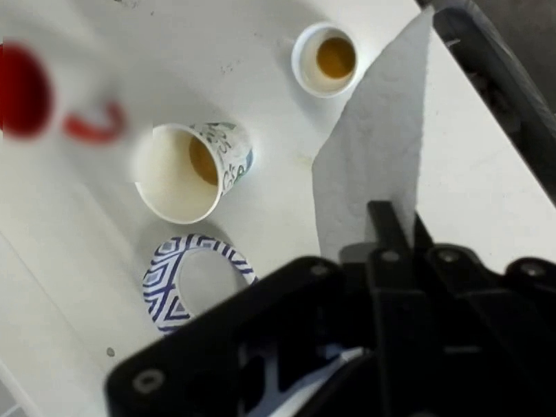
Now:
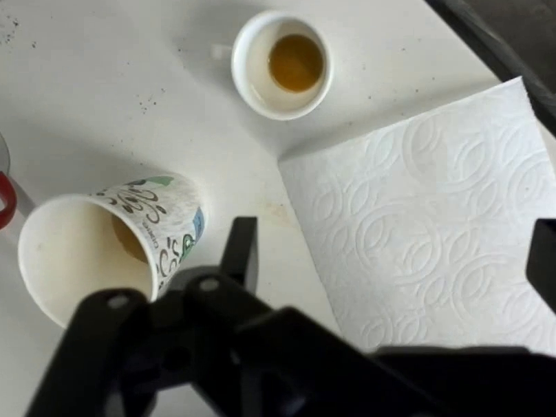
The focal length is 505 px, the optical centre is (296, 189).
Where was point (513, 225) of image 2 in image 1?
[470, 197]
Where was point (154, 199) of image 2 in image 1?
[224, 137]
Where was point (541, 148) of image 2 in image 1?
[498, 145]
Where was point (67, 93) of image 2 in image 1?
[170, 52]
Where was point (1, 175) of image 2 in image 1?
[114, 105]
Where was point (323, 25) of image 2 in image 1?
[356, 34]
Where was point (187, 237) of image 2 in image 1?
[241, 167]
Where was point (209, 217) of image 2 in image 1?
[256, 158]
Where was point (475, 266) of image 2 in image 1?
[438, 222]
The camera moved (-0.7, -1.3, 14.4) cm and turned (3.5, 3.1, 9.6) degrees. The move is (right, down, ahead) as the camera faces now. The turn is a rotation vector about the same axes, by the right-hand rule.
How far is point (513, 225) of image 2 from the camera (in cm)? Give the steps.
Match in image 1: (470, 197)
Lens distortion: small
Corrected for the turn = (470, 197) rotated by (-3.5, -3.1, -9.6) degrees = (442, 201)
Parallax in x = 442 − 513 = -71 px
Pixels from centre = 442 − 296 = 146 px
Depth = (focal length × move right − pixels from centre × move ahead) / parallax = (505 × (-0.7) − 146 × 14.4) / (-71) = (-353.5 − 2102.4) / (-71) = -2455.9 / (-71) = 34.6 cm
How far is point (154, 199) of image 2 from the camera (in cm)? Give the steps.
Match in image 1: (224, 137)
Lens distortion: small
Corrected for the turn = (224, 137) rotated by (-3.5, -3.1, -9.6) degrees = (191, 183)
Parallax in x = 191 − 154 = 37 px
Pixels from centre = 191 − 296 = -105 px
Depth = (focal length × move right − pixels from centre × move ahead) / parallax = (505 × (-0.7) − (-105) × 14.4) / 37 = (-353.5 − (-1512)) / 37 = 1158.5 / 37 = 31.3 cm
